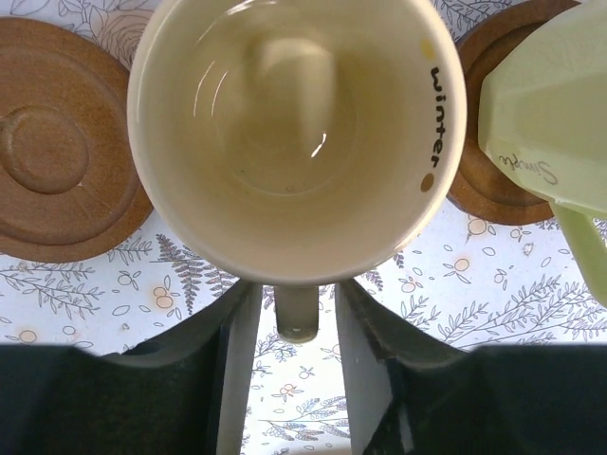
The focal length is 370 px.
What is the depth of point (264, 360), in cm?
22.1
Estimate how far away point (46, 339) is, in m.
0.205
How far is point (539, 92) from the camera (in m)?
0.125
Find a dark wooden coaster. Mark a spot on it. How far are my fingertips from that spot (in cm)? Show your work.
Where the fingertips would meet: pixel (296, 278), depth ≈ 14.9 cm
Dark wooden coaster: pixel (74, 199), depth ≈ 17.7 cm
Forward = object depth − fingertip depth = 17.7 − 14.9 = 2.8 cm
Right of the fingertips ≈ -10.8 cm
Down from the fingertips ≈ -3.5 cm
Straight-line distance = √(forward² + right² + down²) = √(2.8² + (-10.8)² + (-3.5)²) = 11.7 cm
